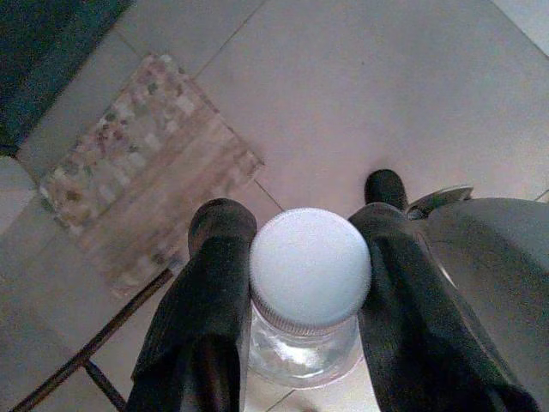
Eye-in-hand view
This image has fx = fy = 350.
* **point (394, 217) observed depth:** 3.5 inches.
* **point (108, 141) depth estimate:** 27.2 inches.
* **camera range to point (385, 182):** 23.6 inches.
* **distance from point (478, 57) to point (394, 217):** 24.3 inches.
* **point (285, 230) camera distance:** 3.1 inches.
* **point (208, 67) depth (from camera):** 25.3 inches.
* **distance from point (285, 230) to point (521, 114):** 25.4 inches.
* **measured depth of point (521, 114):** 22.2 inches.
